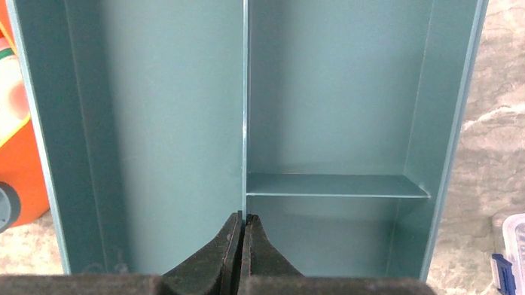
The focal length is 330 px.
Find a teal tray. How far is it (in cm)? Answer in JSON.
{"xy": [272, 108], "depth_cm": 14.5}
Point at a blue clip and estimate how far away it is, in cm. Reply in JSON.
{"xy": [501, 266], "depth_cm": 21.8}
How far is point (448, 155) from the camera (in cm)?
12.0
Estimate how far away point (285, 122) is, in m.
0.146
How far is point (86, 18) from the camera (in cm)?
13.2
